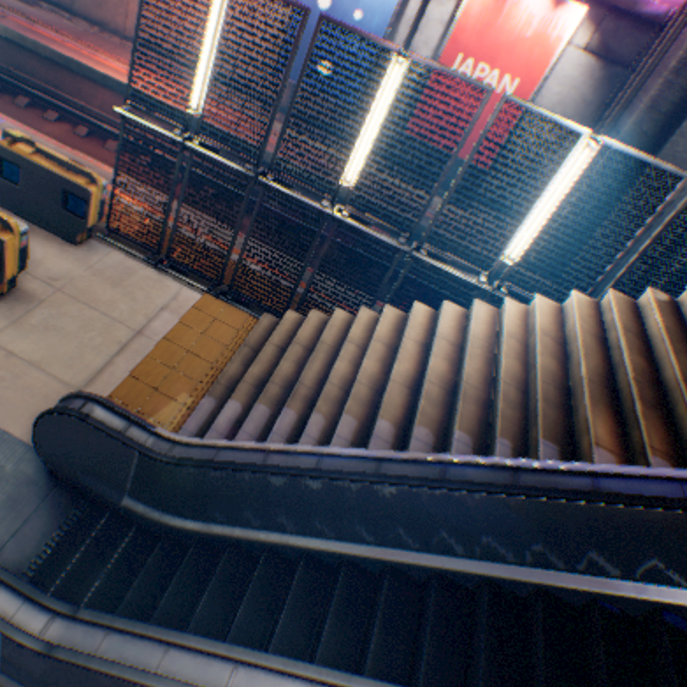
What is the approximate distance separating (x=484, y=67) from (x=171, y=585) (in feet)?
47.2

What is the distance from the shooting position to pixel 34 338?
7646mm

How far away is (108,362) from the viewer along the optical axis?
7886mm

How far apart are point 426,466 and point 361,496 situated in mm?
626

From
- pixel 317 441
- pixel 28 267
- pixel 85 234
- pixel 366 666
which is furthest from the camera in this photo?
pixel 85 234

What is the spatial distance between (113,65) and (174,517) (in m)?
15.0

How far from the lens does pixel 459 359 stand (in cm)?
777

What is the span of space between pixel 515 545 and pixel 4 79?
57.2 ft

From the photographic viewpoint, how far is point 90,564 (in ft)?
19.4

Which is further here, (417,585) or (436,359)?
(436,359)

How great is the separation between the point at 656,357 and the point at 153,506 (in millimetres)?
5947

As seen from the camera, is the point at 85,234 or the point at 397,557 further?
the point at 85,234

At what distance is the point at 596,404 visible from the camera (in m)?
6.31

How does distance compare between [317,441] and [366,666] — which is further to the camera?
[317,441]

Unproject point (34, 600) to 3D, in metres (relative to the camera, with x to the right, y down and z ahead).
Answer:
(-2.53, 2.08, 4.39)

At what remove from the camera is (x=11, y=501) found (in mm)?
5966

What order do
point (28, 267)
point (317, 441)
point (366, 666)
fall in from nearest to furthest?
point (366, 666)
point (317, 441)
point (28, 267)

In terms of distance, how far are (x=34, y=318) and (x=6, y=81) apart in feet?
36.5

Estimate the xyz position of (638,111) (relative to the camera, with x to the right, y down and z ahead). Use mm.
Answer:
(6531, -5274, 13433)

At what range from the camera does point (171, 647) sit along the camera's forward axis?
13.3 ft

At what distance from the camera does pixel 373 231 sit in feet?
28.5

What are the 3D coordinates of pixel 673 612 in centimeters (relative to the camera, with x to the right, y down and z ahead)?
(249, 205, 487)

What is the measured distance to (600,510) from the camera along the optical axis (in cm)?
449
